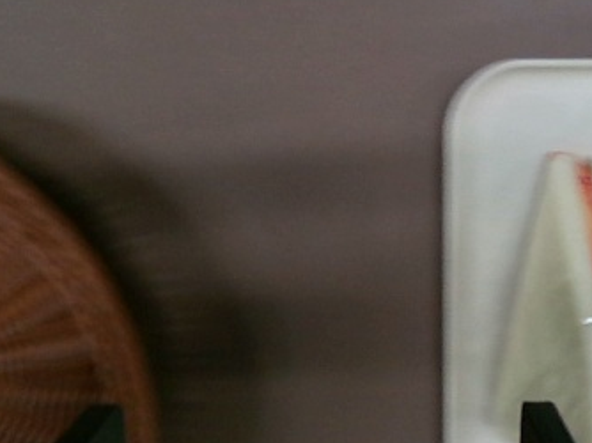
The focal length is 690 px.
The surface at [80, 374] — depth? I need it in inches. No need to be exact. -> ~15 in.
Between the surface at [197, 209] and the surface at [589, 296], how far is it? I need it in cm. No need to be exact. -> ~20 cm.
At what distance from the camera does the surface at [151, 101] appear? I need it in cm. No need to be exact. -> ~35 cm.
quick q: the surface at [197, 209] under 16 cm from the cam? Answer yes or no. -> No.
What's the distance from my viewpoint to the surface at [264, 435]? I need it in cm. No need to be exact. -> ~38 cm.
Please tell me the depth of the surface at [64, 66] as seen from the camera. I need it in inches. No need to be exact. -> ~14 in.
